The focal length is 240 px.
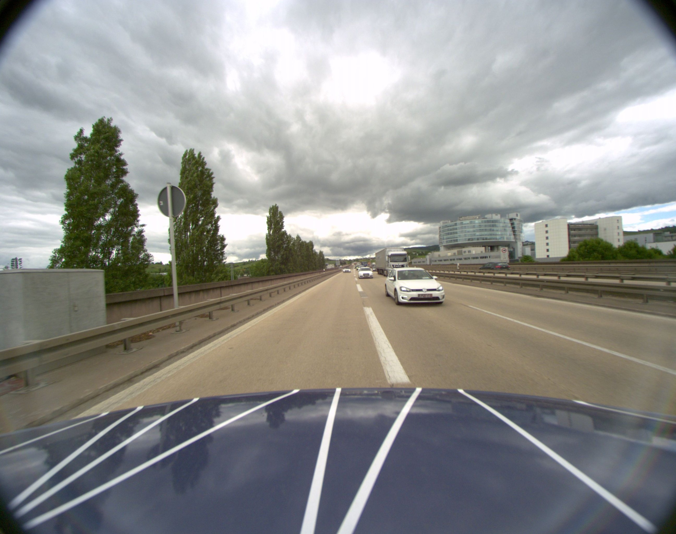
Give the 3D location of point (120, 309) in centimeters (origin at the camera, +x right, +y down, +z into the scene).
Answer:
(-481, 88, 520)

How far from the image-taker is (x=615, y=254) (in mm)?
32509

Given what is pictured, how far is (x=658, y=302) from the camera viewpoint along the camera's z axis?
7.57 metres

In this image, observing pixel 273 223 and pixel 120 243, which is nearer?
pixel 120 243

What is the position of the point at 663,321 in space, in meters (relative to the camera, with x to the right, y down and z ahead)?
(8.58, 1.37, 6.28)

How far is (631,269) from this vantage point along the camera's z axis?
19736 millimetres

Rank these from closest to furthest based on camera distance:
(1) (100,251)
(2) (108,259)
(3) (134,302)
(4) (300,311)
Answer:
(3) (134,302), (4) (300,311), (1) (100,251), (2) (108,259)

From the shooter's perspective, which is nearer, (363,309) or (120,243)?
(363,309)

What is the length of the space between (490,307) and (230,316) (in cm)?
973

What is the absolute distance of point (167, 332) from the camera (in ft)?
16.1

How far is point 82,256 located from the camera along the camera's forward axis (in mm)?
13688

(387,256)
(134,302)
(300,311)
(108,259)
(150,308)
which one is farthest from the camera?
(387,256)

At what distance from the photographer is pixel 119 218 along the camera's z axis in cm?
1543

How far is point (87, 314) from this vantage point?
13.5 feet

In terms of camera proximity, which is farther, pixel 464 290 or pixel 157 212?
pixel 464 290

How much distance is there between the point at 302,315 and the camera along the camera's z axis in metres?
8.52

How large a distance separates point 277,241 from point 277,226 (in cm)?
375

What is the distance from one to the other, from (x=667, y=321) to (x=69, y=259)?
25.6 m

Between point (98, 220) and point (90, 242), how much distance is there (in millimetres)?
1419

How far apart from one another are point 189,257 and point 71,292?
72.8 ft

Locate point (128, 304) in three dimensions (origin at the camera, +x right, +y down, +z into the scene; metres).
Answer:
(-4.78, 0.80, 5.39)

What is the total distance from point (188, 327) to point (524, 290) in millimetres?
15831

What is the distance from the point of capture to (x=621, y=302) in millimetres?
8433
